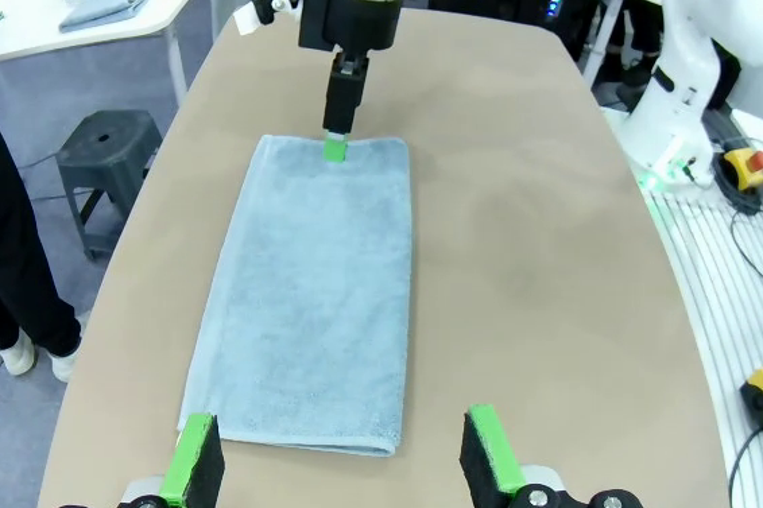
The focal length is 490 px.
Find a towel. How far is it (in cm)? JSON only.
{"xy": [309, 301], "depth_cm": 42.5}
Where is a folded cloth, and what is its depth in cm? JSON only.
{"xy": [111, 7], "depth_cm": 75.1}
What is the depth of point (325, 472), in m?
0.345
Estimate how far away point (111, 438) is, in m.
0.351
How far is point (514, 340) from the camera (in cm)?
41.2
